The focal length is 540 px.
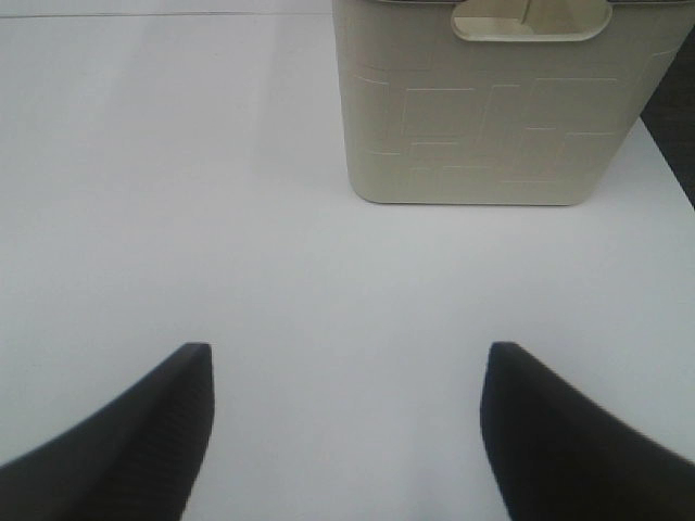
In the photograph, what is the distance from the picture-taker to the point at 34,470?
0.071m

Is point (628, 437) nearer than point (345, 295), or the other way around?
point (628, 437)

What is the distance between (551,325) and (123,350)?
0.309m

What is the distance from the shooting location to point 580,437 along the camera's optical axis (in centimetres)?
8.1

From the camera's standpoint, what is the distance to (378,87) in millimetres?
364

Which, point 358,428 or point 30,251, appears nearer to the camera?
point 358,428

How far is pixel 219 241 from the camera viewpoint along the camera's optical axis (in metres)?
0.448

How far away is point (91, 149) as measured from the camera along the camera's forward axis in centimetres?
51.1

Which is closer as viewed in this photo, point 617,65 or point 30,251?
point 617,65

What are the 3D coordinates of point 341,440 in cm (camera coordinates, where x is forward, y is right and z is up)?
(35.6, -0.4, -12.9)

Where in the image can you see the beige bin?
(501, 107)

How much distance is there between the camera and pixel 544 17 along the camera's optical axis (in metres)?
0.583

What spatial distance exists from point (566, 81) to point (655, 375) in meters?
0.208

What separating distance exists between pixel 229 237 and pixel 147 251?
6.5cm

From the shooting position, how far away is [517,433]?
101 mm

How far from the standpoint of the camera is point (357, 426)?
14.25 inches

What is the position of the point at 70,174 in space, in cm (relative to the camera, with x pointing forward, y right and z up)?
(49.0, -24.8, 6.1)

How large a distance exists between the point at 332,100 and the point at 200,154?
0.151m
